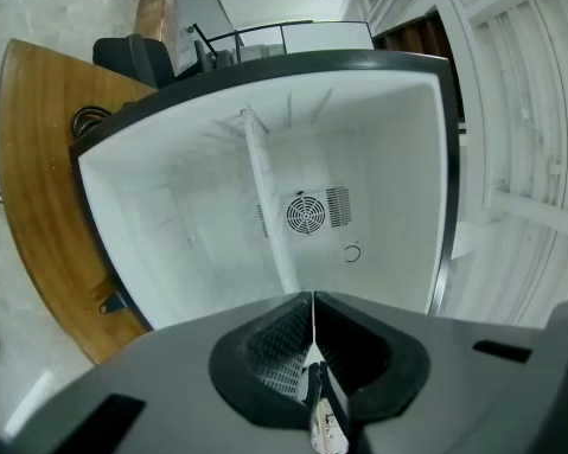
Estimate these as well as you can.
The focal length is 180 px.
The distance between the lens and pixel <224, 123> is 18.8 centimeters.
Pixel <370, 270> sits 39.6 centimeters from the camera.
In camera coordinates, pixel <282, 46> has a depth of 112.2 centimeters.
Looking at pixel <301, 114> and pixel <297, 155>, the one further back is pixel <297, 155>.
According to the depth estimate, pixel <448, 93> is 10.2 centimeters from the camera.
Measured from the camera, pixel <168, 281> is 28.3 centimeters away.
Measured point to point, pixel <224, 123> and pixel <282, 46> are 170.8 centimeters apart.
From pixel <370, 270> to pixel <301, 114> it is 36.9 centimeters.
